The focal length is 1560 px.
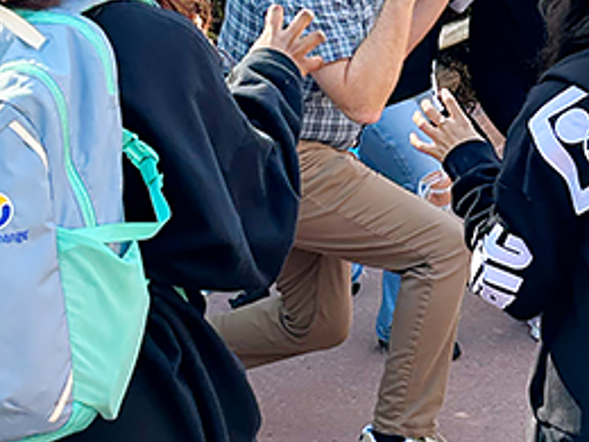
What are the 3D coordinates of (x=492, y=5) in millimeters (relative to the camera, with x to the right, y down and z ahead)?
(694, -760, 5463)

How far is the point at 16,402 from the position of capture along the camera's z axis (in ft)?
6.95

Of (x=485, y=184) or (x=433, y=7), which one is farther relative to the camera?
(x=433, y=7)

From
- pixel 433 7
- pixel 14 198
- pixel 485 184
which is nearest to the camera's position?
pixel 14 198

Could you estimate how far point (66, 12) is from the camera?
2.26 m

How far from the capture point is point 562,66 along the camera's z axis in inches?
99.1

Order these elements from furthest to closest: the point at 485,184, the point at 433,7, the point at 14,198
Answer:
the point at 433,7 → the point at 485,184 → the point at 14,198

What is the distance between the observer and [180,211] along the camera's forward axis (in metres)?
2.33

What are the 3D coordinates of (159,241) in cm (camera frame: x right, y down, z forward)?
(-19, 3, 234)

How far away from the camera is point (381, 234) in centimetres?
412

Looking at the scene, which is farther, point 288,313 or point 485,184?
point 288,313

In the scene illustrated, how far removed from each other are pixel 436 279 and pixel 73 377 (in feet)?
7.10

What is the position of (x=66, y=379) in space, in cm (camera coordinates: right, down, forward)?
(-30, 21, 215)

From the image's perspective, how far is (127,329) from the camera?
2.21 m

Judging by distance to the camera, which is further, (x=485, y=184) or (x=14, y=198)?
(x=485, y=184)

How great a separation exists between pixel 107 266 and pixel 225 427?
1.29 ft

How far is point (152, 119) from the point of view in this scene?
227cm

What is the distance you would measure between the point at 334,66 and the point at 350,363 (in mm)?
1694

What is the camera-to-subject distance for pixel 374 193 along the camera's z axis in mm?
4123

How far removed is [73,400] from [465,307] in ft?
12.2

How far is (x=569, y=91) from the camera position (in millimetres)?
2478

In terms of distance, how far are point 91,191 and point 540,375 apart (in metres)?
0.94

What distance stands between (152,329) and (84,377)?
0.77 ft
